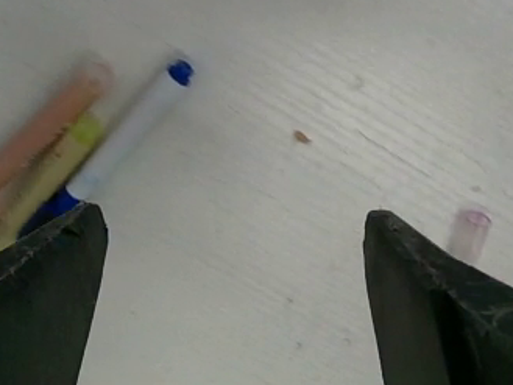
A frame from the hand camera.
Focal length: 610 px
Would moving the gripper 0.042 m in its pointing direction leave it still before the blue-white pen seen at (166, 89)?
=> yes
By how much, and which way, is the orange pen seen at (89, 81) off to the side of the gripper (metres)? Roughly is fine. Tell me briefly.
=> 0.05 m left, more or less.
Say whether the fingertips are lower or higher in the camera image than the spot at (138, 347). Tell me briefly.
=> The fingertips are higher in the camera image.
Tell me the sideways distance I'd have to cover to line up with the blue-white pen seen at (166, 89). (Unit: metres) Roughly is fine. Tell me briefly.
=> That's 0.03 m left.
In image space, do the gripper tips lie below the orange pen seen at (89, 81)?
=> Yes.
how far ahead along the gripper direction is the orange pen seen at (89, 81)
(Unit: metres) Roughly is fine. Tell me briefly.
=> 0.08 m.
